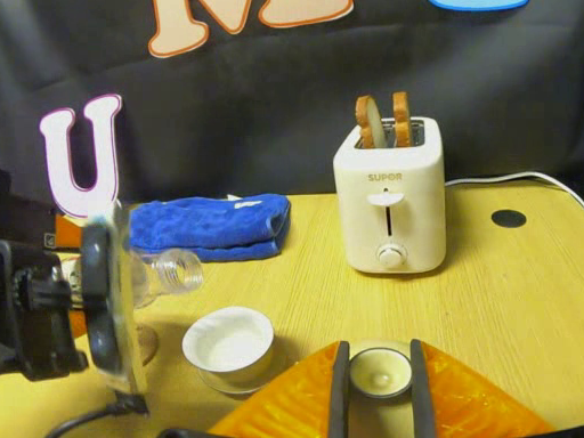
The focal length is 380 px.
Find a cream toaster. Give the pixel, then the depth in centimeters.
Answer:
(389,196), 37.3 centimeters

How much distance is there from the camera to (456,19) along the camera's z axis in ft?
1.50

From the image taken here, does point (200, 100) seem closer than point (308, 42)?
No

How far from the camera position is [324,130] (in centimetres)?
65.0

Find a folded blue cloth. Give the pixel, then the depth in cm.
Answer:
(209, 224), 62.7 cm

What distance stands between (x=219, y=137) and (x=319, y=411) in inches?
26.89

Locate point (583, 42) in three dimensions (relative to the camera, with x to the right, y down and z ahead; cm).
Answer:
(43.4, -31.3, 37.2)

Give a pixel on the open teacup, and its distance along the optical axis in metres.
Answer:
[229,340], 0.333 metres

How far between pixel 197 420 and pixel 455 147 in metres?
0.59

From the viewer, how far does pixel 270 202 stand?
2.220 ft

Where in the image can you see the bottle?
[157,274]

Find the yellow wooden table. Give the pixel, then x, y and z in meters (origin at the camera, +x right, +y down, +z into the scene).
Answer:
(562, 321), at (0.261, 0.125, 0.282)

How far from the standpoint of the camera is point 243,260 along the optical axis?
21.75 inches

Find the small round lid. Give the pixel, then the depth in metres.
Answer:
(380,372), 0.129 metres

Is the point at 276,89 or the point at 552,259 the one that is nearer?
the point at 552,259

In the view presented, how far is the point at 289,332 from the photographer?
15.31 inches

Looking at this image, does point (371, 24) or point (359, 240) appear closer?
point (359, 240)

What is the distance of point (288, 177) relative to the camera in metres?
0.73

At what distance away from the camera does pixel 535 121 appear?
484 mm

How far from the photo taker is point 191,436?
78 millimetres

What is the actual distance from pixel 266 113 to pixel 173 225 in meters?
0.29

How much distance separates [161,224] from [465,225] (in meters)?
0.52

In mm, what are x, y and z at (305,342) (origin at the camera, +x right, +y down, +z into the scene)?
(8, 147, 370)
